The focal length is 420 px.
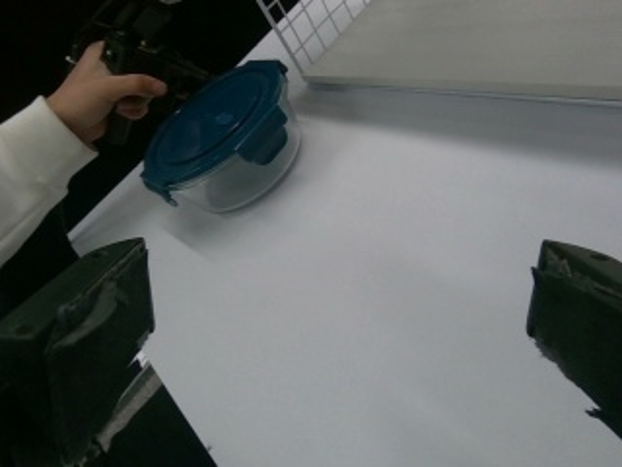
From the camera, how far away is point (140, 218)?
457mm

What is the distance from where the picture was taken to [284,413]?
23.9 centimetres

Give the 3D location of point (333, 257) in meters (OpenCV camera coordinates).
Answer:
(0.015, 0.017, 0.292)

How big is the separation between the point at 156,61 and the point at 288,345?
28.9 centimetres

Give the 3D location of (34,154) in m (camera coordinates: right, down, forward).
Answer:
(-0.260, -0.074, 0.388)

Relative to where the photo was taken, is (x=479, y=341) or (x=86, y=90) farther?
(x=86, y=90)

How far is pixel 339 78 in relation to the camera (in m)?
0.41

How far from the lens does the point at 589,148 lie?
9.58 inches

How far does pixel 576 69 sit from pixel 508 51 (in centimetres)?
5.5

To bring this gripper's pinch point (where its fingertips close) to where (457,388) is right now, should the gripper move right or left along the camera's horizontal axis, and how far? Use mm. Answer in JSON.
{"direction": "right", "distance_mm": 64}

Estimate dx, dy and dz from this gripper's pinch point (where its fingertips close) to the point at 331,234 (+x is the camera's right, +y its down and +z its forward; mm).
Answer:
(8, -8, 194)

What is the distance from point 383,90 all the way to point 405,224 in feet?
0.52

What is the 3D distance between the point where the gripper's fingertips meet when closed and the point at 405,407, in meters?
0.13

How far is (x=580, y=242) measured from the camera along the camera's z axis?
0.21 m

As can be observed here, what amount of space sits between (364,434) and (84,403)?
17.3cm

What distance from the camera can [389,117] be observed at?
35.2 centimetres

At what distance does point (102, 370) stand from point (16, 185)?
406 mm

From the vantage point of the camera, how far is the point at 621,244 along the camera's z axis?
205mm

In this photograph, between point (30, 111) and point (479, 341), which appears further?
point (30, 111)

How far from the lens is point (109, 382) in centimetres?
7.4

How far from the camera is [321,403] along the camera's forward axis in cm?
23.1

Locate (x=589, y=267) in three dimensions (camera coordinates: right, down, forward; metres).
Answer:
(0.051, 0.006, 0.078)

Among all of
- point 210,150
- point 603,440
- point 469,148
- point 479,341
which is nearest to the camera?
point 603,440

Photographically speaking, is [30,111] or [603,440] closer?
[603,440]

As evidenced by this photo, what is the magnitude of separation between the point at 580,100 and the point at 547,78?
25 mm

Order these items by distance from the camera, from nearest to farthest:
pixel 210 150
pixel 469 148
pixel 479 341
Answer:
pixel 479 341, pixel 469 148, pixel 210 150

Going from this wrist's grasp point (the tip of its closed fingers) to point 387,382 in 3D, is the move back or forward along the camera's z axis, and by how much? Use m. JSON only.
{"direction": "forward", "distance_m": 0.108}
